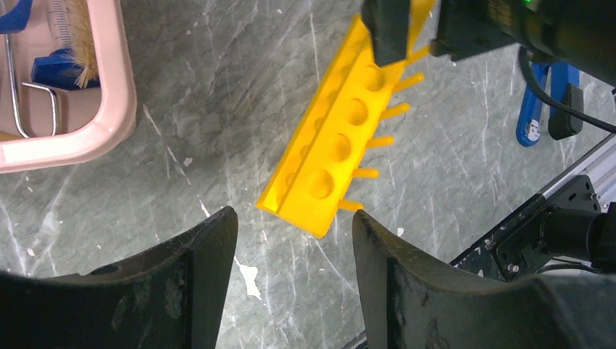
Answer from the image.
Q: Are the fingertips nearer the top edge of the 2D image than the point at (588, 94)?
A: No.
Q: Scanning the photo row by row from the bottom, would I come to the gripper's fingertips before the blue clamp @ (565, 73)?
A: Yes.
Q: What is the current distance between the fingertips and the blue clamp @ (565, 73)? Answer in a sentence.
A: The separation between the fingertips and the blue clamp @ (565, 73) measures 43.0 cm.
